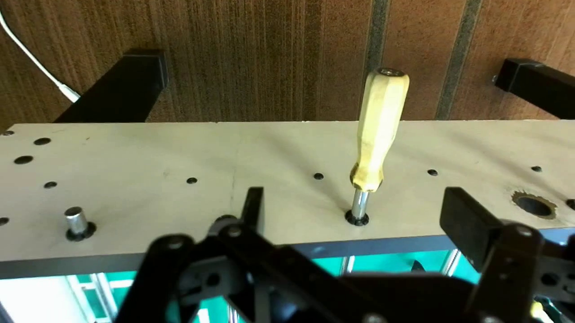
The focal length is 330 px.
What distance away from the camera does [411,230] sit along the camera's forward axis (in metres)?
0.362

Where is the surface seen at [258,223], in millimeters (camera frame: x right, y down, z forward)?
(-12, 24, 128)

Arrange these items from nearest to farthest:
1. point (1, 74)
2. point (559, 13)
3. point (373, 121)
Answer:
point (373, 121) < point (1, 74) < point (559, 13)

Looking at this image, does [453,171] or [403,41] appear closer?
[453,171]

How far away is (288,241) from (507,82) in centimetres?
121.0

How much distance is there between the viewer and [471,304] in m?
0.075

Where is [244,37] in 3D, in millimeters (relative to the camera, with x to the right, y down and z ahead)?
(-143, -390, 1030)

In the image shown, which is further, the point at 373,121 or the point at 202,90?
the point at 202,90

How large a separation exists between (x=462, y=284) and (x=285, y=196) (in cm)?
31.7

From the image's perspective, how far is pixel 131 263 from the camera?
323 millimetres

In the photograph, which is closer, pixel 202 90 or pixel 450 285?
pixel 450 285

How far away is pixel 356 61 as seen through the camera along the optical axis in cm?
111.4

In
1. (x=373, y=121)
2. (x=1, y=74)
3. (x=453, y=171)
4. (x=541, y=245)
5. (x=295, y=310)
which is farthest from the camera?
(x=1, y=74)

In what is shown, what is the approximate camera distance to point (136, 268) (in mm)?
326

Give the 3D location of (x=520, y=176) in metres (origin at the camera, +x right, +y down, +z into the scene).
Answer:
(0.323, 0.020, 0.464)

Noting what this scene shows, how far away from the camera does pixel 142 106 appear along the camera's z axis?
0.808 metres

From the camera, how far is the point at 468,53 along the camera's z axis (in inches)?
45.35

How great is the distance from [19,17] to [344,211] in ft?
3.604

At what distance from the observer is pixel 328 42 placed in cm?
106.9

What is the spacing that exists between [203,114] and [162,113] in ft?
0.443

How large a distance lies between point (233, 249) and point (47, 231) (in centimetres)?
32.7

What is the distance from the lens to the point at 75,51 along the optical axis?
0.996 m

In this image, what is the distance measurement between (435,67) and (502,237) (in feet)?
3.932
